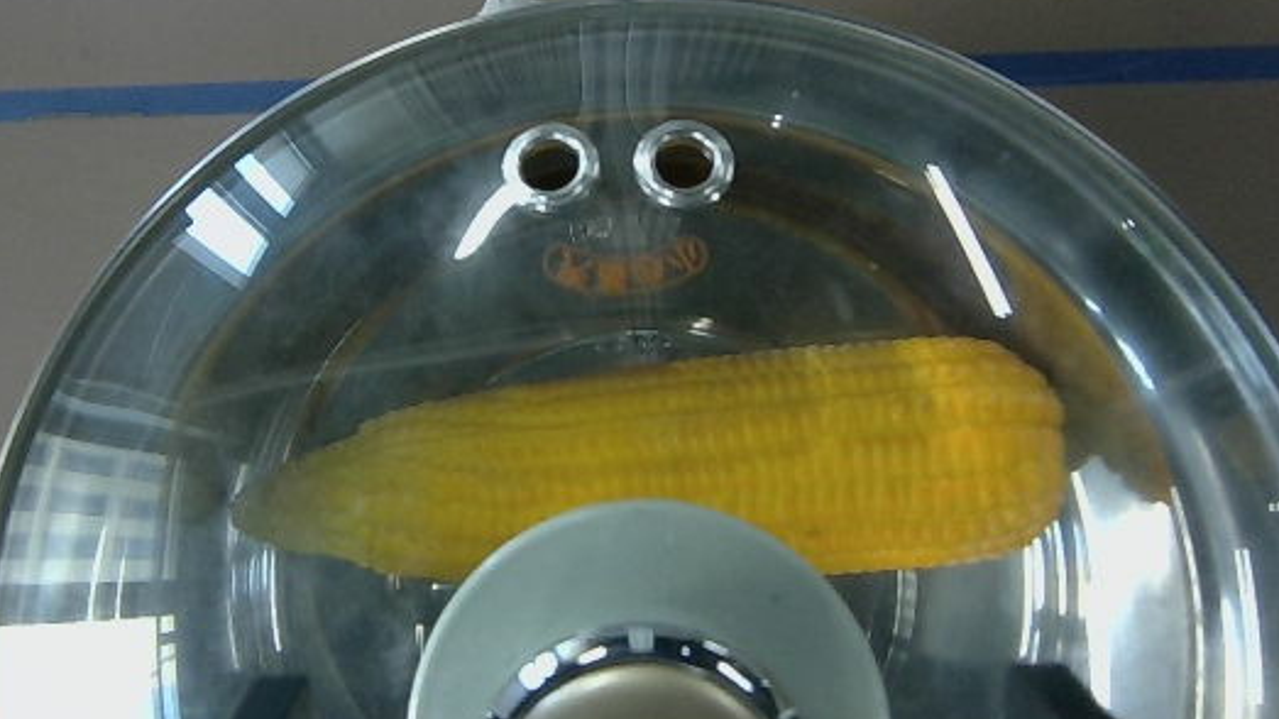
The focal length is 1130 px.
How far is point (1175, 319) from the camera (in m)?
0.197
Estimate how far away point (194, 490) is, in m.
0.227
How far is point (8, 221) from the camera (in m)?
0.345
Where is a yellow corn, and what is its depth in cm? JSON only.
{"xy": [906, 453], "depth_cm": 22.9}
